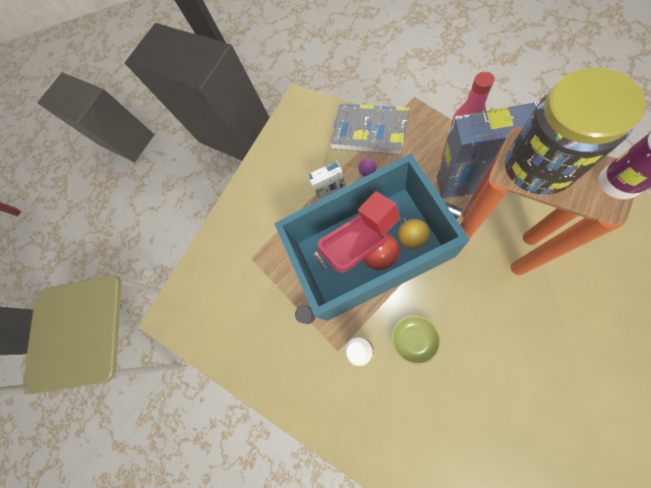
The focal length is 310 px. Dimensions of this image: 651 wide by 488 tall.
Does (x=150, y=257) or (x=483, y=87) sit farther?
(x=150, y=257)

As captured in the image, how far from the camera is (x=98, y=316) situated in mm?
1322

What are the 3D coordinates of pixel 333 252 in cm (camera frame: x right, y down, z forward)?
(1.4, 1.6, 58.7)

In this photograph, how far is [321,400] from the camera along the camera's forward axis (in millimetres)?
622

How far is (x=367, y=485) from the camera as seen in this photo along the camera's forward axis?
0.567m

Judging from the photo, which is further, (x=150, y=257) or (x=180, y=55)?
(x=150, y=257)

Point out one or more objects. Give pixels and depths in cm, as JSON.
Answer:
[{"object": "box", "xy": [327, 180], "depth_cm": 67.5}, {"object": "bowl", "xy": [416, 340], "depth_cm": 61.8}, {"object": "tray", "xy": [350, 244], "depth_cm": 59.9}, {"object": "book", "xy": [369, 128], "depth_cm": 75.6}]

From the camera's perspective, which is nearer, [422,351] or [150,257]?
[422,351]

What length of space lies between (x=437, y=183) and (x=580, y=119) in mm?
422

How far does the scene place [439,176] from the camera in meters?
0.678

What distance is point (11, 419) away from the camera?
1759 mm

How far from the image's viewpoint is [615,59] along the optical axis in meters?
1.724

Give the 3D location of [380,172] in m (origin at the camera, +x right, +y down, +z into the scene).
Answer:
(0.107, -0.139, 0.609)

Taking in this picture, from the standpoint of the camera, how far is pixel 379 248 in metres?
0.606

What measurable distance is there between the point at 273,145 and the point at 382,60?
5.204 feet

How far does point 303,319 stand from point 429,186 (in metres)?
0.355

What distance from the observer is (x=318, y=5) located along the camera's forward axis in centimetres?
226.1

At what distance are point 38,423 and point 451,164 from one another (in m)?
2.418
